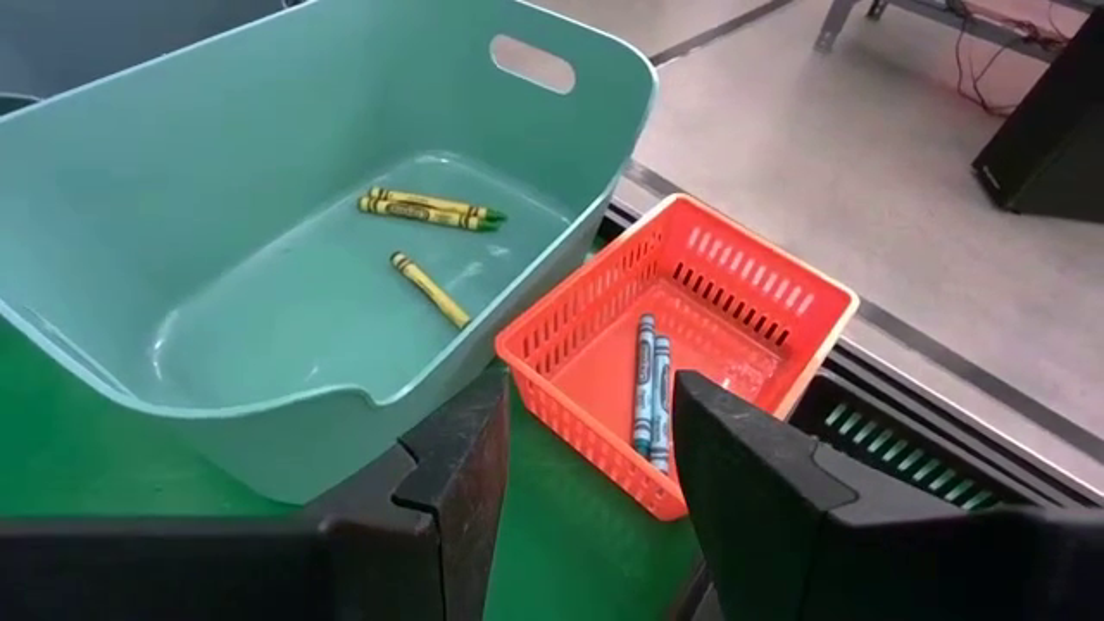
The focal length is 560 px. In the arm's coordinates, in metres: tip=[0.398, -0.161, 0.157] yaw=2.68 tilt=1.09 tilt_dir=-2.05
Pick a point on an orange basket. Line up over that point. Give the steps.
Orange basket: at (759, 259)
Where the gripper would land: (556, 614)
Error right in the image ≈ 0.108 m
Error up in the image ≈ 0.163 m
Image right, in the arm's axes = (cos(yaw), sin(yaw)) = (cos(2.68), sin(2.68)) = (-0.895, 0.445)
Image up, in the arm's axes = (-sin(yaw), cos(yaw)) = (-0.445, -0.895)
Move = error right · image right + error up · image up = 0.108 · (-0.895, 0.445) + 0.163 · (-0.445, -0.895) = (-0.169, -0.098) m
Target = tip + move = (0.398, -0.161) + (-0.169, -0.098) = (0.229, -0.259) m
Distance to move = √((-0.169)² + (-0.098)²) = 0.195 m
Already lined up (within 0.02 m)? 0.195 ≥ 0.02, so no
